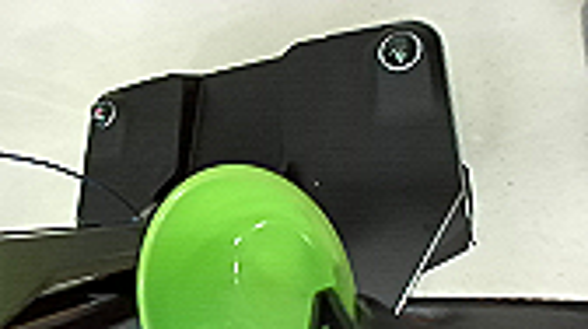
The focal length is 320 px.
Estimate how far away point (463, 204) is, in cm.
37.0
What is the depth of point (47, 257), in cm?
17.9
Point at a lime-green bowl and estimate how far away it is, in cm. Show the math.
Location: (246, 253)
Opposite edges: (141, 246), (341, 246)
Size in the image = 341 - 141 = 200 px
Real size ≈ 11.1 cm
Depth = focal length * real size / size in the image = 320 * 11.1 / 200 = 17.8 cm
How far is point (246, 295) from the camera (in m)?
0.184
